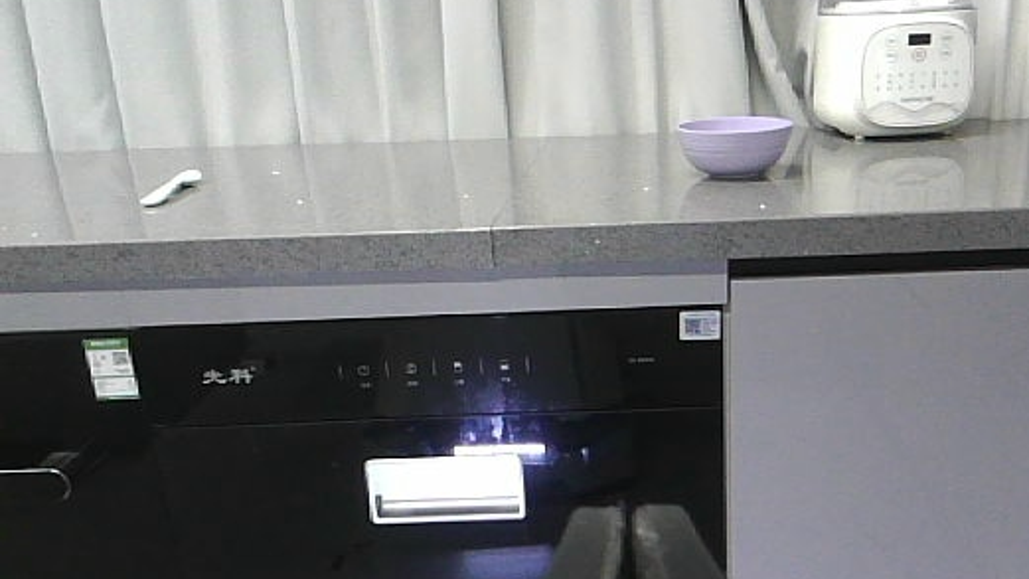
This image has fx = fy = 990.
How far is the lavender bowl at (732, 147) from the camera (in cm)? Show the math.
Real size ≈ 11.5 cm
Opposite edges: (682, 147), (785, 147)
Size in pixels = 785 - 682 = 103 px
Distance = focal length · real size / size in pixels = 990 · 11.5 / 103 = 110.5 cm
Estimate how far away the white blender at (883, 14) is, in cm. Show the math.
Real size ≈ 20.6 cm
Opposite edges: (818, 14), (974, 14)
Size in pixels = 974 - 818 = 156 px
Distance = focal length · real size / size in pixels = 990 · 20.6 / 156 = 130.7 cm
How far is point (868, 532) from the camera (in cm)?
106.8
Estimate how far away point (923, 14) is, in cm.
130.0
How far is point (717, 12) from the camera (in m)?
1.491
